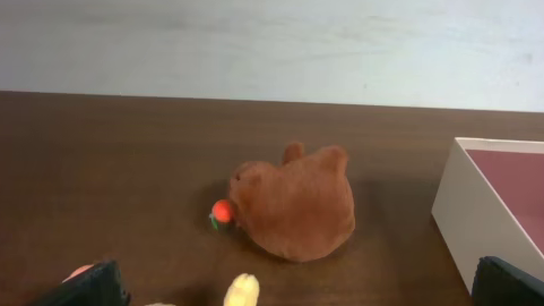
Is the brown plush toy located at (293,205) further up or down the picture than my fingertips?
Up.
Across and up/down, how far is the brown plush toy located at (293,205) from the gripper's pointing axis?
Left by 0.7 centimeters, then down by 10.0 centimeters.
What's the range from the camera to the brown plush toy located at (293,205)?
29.7 centimeters.
